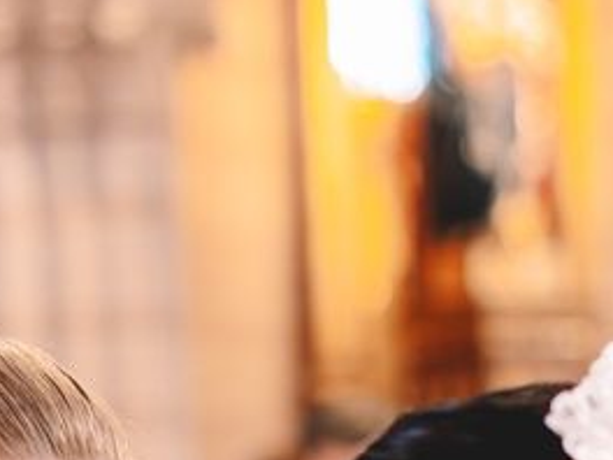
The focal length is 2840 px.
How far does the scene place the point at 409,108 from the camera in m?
13.7

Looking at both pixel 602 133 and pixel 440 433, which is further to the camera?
pixel 602 133

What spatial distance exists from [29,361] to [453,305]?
10950 millimetres

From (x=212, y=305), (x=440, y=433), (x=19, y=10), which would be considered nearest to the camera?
(x=440, y=433)

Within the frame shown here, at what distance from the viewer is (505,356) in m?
13.5

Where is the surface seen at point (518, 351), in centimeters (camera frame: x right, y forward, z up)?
(101, 1359, -58)

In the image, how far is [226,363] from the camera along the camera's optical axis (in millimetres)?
12757

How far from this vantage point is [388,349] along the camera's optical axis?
13.3 meters

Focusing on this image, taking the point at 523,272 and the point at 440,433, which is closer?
the point at 440,433

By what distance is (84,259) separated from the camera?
10.7m

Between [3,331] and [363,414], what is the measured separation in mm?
3753

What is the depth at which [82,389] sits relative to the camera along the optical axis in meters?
2.60

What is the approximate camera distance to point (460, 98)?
13874 millimetres

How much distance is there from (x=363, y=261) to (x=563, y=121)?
1.58m

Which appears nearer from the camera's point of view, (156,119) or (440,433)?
(440,433)

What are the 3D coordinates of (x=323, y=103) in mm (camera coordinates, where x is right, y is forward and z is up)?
(81, 13209, 589)

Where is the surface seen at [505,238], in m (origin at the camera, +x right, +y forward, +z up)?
(0.97, 13.89, -0.04)

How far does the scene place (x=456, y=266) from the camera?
13604 millimetres

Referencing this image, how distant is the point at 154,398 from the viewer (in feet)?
35.5

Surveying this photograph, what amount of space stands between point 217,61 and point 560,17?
229 cm

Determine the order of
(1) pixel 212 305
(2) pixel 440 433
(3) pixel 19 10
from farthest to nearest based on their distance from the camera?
(1) pixel 212 305
(3) pixel 19 10
(2) pixel 440 433

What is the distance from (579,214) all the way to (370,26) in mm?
1497

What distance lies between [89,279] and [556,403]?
26.0 feet
